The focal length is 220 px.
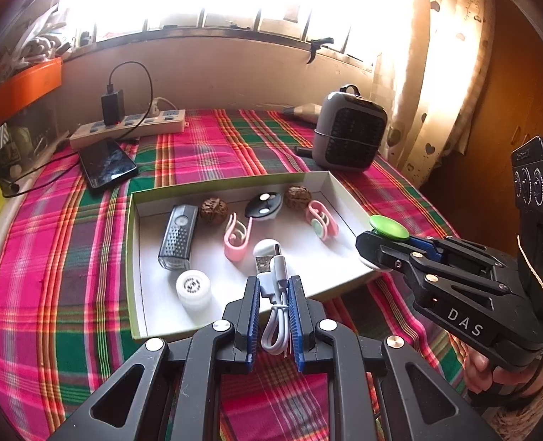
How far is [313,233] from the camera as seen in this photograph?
0.804 feet

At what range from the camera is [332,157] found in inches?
13.35

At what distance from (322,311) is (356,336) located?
0.073ft

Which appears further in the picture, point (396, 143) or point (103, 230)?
point (396, 143)

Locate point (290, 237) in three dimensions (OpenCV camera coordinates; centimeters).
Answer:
(2.0, 1.8, 23.4)

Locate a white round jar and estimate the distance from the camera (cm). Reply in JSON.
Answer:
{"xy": [194, 290], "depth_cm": 15.1}

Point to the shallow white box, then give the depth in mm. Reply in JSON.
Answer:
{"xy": [344, 195], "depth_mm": 262}

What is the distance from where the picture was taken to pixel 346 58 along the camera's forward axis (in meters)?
0.520

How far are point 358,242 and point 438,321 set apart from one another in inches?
3.27

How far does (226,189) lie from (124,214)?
0.125m

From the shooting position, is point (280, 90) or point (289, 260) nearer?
point (289, 260)

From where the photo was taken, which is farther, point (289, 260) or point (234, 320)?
point (289, 260)

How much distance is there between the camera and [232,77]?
477 mm

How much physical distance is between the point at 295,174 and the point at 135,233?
0.193 metres

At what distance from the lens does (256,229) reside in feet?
0.764

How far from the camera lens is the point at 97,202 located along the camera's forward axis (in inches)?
8.45

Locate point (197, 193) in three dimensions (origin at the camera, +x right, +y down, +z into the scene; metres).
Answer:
(-0.079, -0.029, 0.225)

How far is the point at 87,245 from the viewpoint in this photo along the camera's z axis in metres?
0.173

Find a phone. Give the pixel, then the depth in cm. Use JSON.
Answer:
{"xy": [107, 163], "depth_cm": 25.8}

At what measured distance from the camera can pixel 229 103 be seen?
525mm

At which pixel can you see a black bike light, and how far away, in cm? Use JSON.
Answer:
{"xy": [179, 236], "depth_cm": 17.9}

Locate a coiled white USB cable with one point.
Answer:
[273,306]
